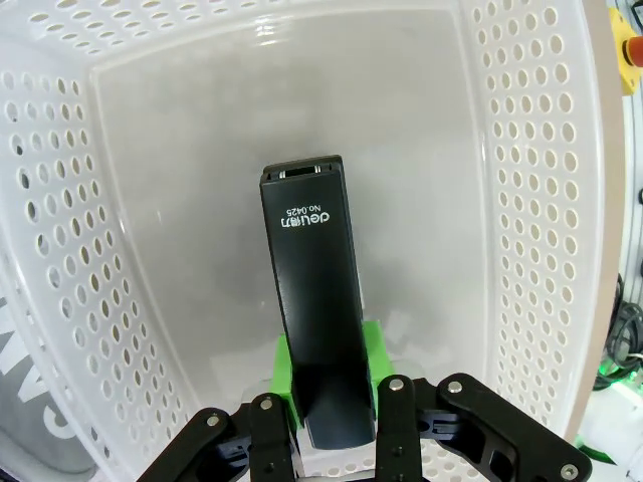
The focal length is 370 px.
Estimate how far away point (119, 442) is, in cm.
11.8
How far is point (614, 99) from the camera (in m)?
0.181
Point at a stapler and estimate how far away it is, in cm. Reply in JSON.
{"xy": [315, 301], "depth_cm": 12.0}
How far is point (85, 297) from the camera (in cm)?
12.3
